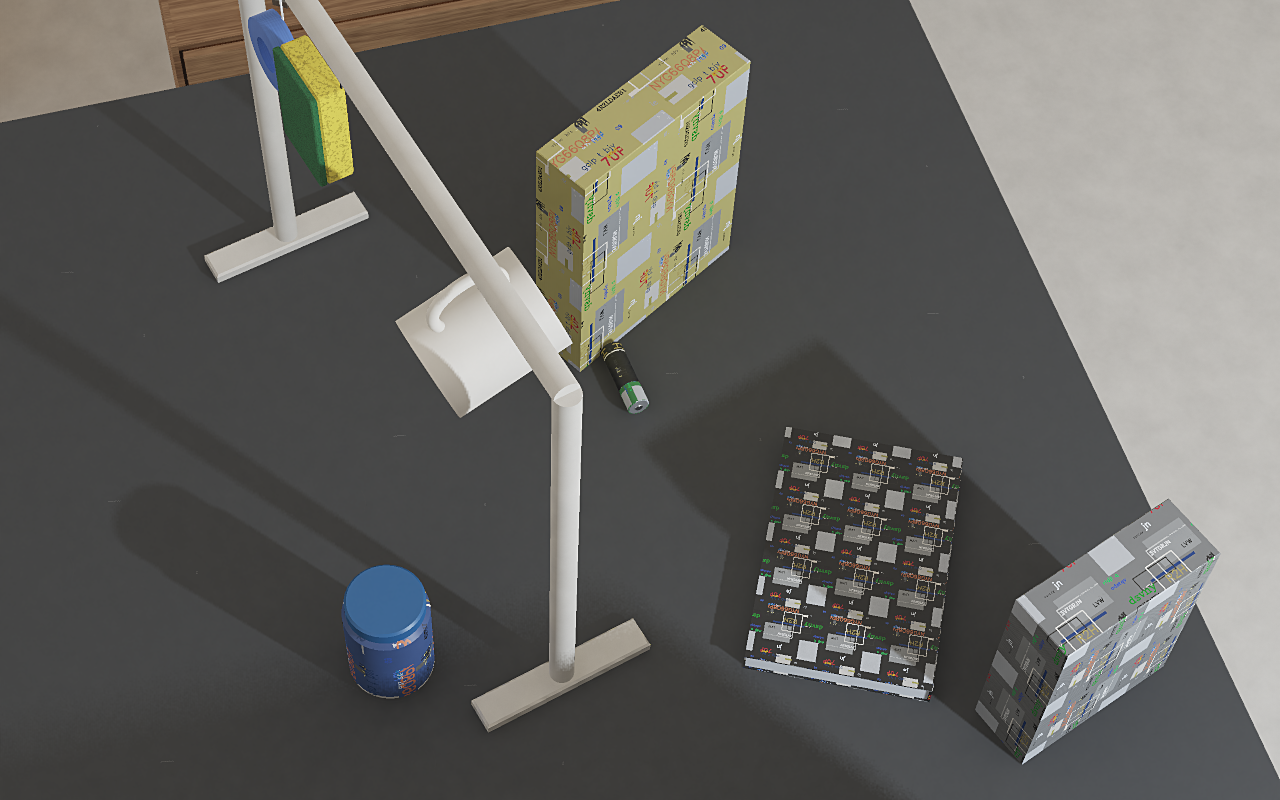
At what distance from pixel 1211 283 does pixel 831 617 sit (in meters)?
1.560

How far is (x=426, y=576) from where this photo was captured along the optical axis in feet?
6.745

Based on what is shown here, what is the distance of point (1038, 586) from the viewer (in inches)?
72.43

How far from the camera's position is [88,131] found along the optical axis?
2.312 m

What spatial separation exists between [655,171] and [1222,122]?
177.8cm

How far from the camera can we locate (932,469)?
2110mm

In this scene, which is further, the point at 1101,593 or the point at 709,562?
the point at 709,562

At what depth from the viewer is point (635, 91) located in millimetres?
2005

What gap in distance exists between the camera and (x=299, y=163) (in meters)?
2.300

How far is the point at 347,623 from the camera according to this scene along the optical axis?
1917 millimetres

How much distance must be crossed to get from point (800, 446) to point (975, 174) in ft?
1.271

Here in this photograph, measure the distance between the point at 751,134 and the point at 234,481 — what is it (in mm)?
635

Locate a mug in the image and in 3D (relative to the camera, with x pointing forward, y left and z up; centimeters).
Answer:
(476, 337), at (173.4, 12.2, 4.7)

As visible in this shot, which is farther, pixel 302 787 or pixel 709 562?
pixel 709 562

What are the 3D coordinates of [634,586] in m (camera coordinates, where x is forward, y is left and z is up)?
(2.058, 0.005, -0.165)

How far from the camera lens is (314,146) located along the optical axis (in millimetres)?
1860

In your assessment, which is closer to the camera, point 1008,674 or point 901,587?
point 1008,674

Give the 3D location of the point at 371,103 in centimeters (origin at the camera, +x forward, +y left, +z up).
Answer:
(175.0, 20.2, 22.3)

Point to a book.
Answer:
[855, 565]
